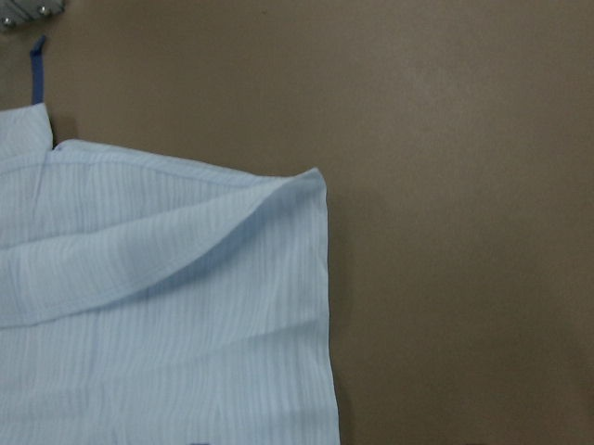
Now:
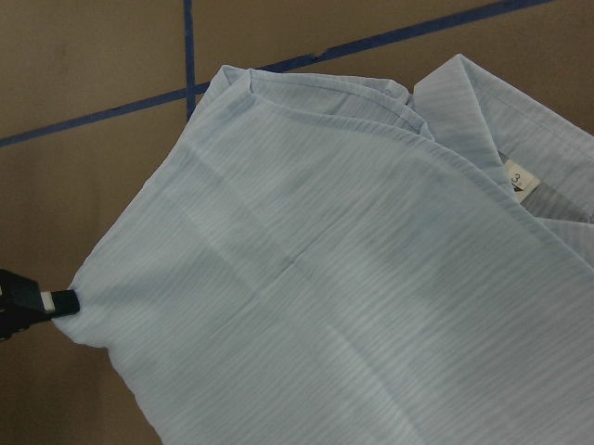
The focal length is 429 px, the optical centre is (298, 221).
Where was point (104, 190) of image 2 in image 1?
out of view
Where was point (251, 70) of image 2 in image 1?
out of view
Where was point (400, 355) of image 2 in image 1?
out of view
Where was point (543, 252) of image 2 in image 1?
out of view
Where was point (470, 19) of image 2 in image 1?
out of view
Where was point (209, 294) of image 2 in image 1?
out of view
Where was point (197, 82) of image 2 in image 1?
out of view
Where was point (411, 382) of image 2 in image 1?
out of view
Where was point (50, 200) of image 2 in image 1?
out of view
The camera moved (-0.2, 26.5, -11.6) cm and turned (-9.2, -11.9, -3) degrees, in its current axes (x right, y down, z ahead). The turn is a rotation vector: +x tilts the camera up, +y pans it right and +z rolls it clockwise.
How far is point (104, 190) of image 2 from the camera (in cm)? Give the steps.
Match in image 1: out of view, so can't triangulate
Depth: about 42.8 cm
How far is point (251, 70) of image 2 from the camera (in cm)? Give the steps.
Match in image 1: out of view, so can't triangulate
Depth: about 35.5 cm
